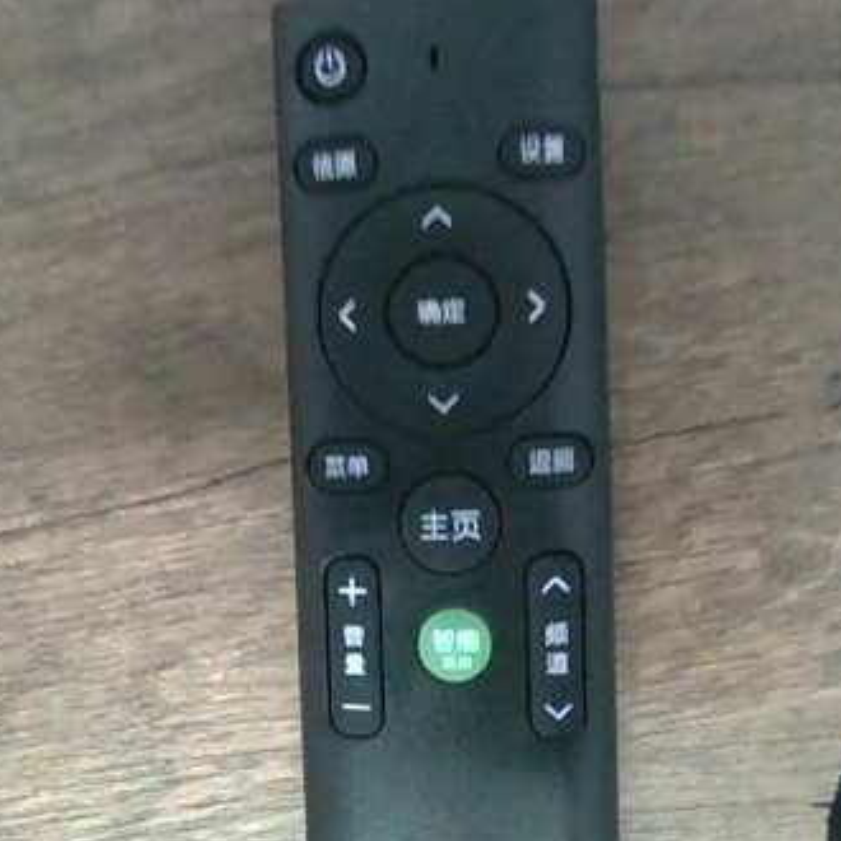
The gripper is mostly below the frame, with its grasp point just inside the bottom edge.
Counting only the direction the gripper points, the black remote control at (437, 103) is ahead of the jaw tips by five centimetres.
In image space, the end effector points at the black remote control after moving up.
